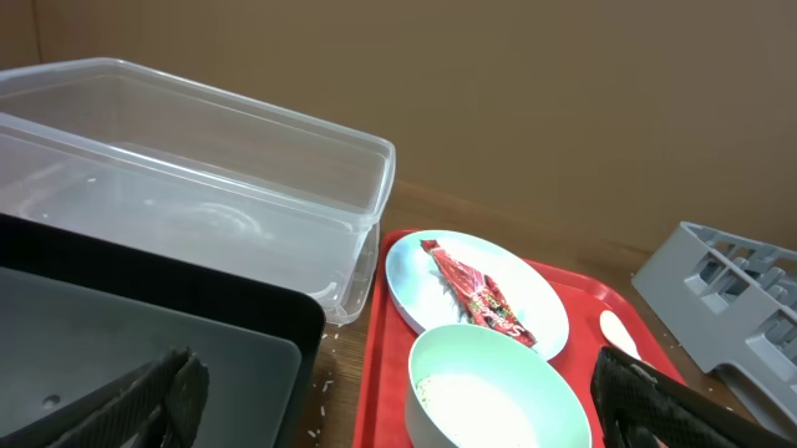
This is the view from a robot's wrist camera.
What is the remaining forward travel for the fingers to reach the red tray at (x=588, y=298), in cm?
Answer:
32.3 cm
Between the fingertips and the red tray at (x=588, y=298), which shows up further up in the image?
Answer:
The red tray at (x=588, y=298)
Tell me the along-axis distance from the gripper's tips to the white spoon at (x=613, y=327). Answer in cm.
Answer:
26.5 cm
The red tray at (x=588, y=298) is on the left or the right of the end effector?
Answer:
Right
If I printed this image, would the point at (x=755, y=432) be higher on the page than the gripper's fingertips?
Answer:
No
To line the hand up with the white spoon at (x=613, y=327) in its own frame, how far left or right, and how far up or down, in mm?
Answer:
Right by 227 mm, down by 213 mm
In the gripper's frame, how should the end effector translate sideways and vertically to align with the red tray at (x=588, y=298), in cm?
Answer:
Right by 22.5 cm, down by 21.7 cm
